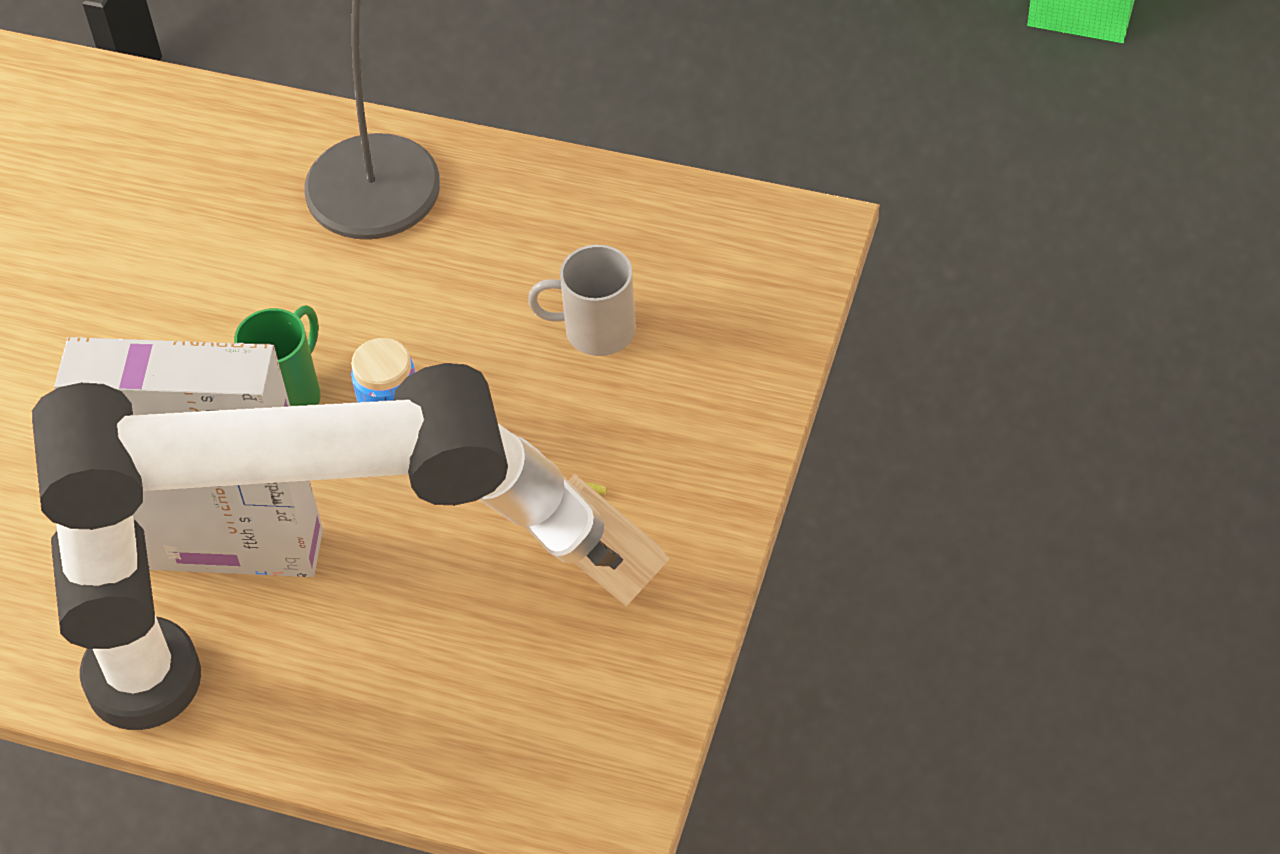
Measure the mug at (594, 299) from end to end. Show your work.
Physical size ≈ 10.9 cm
Edges: (561, 266), (632, 337)
Size in pixels = sqrt((632 - 561)^2 + (337 - 266)^2) = 100 px
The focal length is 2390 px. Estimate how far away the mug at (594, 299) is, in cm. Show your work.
Distance = focal length * physical size / size in pixels = 2390 * 10.9 / 100 = 260.5 cm
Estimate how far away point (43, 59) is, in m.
2.870
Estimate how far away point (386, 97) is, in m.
3.971
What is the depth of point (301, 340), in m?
2.464
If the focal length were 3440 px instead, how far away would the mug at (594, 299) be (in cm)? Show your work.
Distance = focal length * physical size / size in pixels = 3440 * 10.9 / 100 = 375.0 cm
